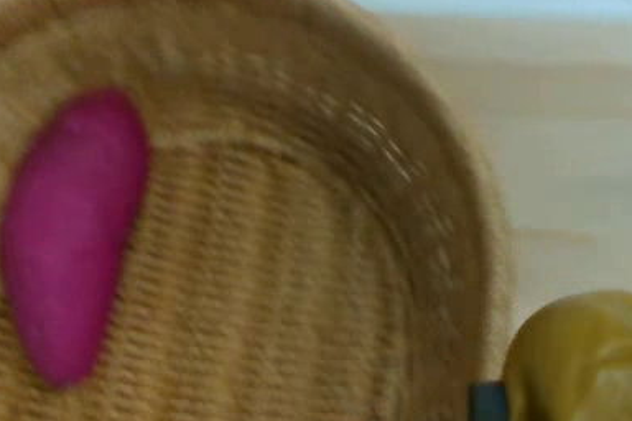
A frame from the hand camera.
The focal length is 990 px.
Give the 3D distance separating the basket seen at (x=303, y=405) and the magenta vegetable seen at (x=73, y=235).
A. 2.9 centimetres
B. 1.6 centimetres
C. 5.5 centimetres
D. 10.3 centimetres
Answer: D
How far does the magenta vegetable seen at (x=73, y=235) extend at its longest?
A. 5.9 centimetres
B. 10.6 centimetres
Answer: B
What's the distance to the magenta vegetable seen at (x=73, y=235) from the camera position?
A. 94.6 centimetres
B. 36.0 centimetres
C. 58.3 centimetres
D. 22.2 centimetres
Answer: B
